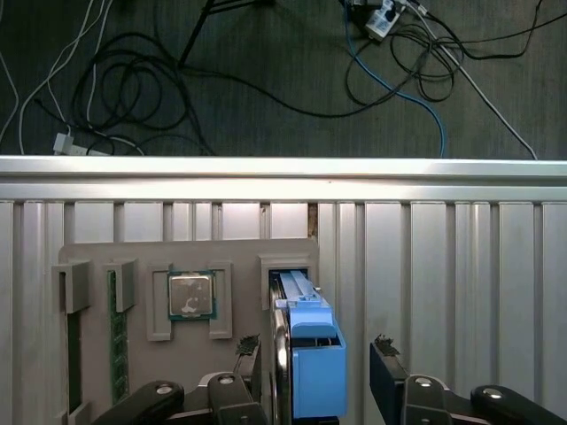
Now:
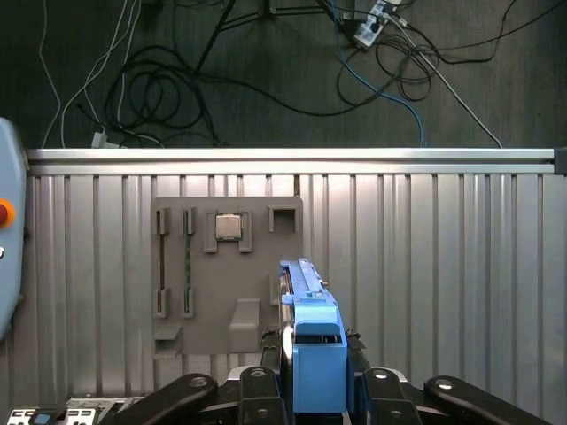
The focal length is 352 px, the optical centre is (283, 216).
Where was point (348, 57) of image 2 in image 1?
[359, 50]
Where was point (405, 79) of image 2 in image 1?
[424, 76]
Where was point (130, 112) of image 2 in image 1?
[102, 109]
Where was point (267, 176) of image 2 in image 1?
[263, 205]
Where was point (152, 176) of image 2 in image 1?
[67, 203]
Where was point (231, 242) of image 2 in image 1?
[196, 321]
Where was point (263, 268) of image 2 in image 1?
hidden
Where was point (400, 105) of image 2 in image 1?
[418, 106]
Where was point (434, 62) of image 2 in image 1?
[458, 57]
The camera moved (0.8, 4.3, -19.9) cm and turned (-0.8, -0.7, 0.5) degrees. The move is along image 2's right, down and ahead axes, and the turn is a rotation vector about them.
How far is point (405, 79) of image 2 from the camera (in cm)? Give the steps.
Same point in image 1: (424, 76)
Lens distortion: small
With the camera's turn undone = (424, 76) rotated by (0.8, 0.7, -0.5) degrees = (429, 68)
Parallax in x = 429 - 405 = 24 px
Pixels from centre = 429 - 283 = 146 px
Depth = (focal length · move right - pixels from centre · move ahead) / parallax = (352 · 0.8 - 146 · (-19.9)) / 24 = (281.6 - (-2905.4)) / 24 = 3187 / 24 = 132.8 cm
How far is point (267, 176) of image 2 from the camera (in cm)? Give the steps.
Same point in image 1: (263, 205)
Lens distortion: small
With the camera's turn undone = (263, 205) rotated by (0.8, 0.7, -0.5) degrees = (267, 200)
Parallax in y = 200 - 176 = 24 px
Pixels from centre = 200 - 216 = -16 px
Depth = (focal length · move down - pixels from centre · move ahead) / parallax = (352 · 4.3 - (-16) · (-19.9)) / 24 = (1513.6 - 318.4) / 24 = 1195.2 / 24 = 49.8 cm
